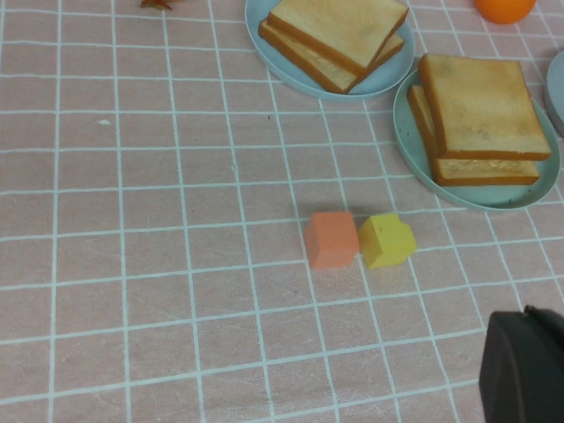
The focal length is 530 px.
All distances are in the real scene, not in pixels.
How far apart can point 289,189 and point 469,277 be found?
182mm

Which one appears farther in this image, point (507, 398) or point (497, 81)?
point (497, 81)

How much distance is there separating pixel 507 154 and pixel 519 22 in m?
0.290

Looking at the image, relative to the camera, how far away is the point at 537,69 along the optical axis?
65.4cm

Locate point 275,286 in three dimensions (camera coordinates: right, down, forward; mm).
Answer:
(-5, 61, 426)

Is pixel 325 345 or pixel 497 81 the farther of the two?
pixel 497 81

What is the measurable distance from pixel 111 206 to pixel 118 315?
0.091 meters

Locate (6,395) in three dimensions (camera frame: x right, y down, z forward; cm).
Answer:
(-17.4, 11.7, 34.8)

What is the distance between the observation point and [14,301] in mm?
379

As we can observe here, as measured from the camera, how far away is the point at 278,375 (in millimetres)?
392

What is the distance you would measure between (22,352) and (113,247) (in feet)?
0.308

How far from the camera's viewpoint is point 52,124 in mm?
454

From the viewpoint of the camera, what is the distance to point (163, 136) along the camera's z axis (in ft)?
1.555

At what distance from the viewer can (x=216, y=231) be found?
0.439m

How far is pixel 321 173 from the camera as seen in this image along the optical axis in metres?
0.493

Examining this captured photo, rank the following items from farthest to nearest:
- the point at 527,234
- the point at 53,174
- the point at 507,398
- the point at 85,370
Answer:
the point at 527,234 > the point at 53,174 > the point at 85,370 > the point at 507,398

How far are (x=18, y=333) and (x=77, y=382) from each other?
0.171 feet

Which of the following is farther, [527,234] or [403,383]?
[527,234]

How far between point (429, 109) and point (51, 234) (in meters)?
0.358

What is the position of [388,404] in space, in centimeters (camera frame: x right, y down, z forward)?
(8.1, 14.7, 39.9)

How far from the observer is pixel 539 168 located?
0.547 metres

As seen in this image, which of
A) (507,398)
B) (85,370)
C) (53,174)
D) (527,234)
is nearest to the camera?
(507,398)

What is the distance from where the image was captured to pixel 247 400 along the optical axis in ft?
1.240
